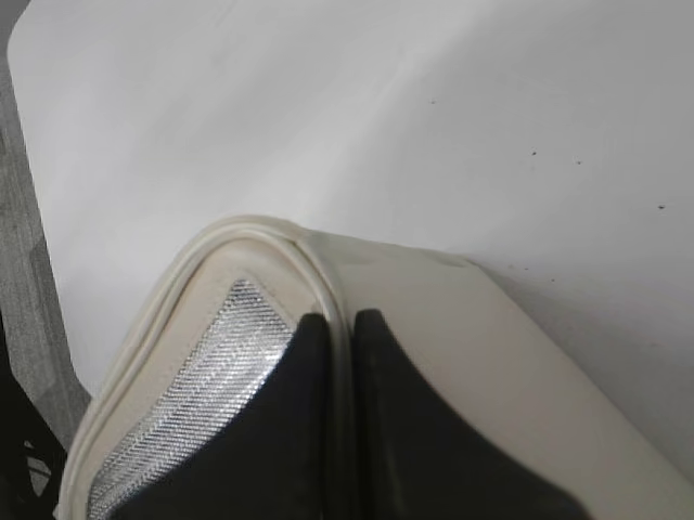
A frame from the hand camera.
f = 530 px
[request] Less than 30 cm from the camera: is that where the spot at pixel (138, 288) is?
[reply] No.
[request] Checking: how far is the spot at pixel (405, 424) from my camera right now?
[reply] 7.4 cm.
[request] Tell which is farther away: the spot at pixel (628, 405) or the spot at pixel (436, 464).
[reply] The spot at pixel (628, 405).
[request] Estimate how far from the lens the spot at pixel (81, 111) is.
[reply] 44.8 cm.
[request] Estimate the distance between the camera and the spot at pixel (431, 27).
[reply] 25.6 cm.
[request] The spot at pixel (222, 57) is how far from the camera?
[reply] 34.8 cm.
[request] What's the as-the-crow-flies distance from the spot at pixel (431, 27) to the spot at pixel (81, 111)?
[reply] 32.5 cm.
[request] distance between the spot at pixel (222, 57) and the spot at pixel (138, 288)?
[reply] 16.1 cm.
